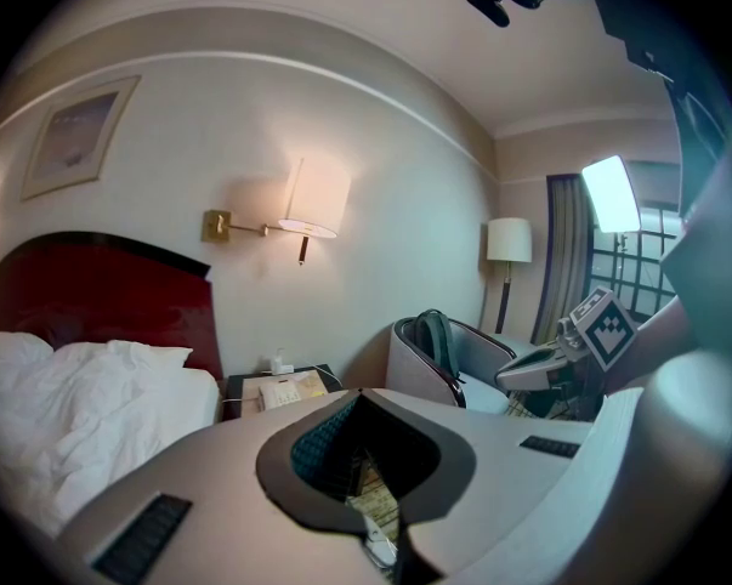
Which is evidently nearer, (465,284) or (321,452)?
(321,452)

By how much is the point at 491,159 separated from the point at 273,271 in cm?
253.4

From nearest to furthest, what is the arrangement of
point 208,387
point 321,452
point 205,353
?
point 321,452, point 208,387, point 205,353

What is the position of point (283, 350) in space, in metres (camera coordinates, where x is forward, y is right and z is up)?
(0.856, -0.416, -0.292)

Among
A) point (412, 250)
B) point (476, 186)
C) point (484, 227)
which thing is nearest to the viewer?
point (412, 250)

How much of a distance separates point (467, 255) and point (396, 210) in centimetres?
91.8

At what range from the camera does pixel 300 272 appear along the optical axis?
84.2 centimetres

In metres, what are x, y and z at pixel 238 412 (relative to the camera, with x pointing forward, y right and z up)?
(0.524, -0.471, -0.446)

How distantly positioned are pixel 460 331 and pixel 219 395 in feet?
4.994

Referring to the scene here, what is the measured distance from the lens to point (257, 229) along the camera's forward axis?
2.325 feet

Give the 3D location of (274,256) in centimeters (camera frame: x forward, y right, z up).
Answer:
(76.8, -40.8, 16.3)

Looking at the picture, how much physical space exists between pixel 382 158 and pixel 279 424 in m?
1.254

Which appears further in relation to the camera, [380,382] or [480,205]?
[480,205]

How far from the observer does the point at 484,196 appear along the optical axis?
5.357ft

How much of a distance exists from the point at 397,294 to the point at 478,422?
1136 millimetres

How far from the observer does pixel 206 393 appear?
0.507m

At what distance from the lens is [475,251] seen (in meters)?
1.639

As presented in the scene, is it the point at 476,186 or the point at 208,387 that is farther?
the point at 476,186

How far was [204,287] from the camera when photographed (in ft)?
2.025

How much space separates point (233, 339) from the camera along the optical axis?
0.722m

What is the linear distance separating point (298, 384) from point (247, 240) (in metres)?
0.680

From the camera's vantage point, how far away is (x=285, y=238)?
2.559 ft

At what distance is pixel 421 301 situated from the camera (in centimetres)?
132.4
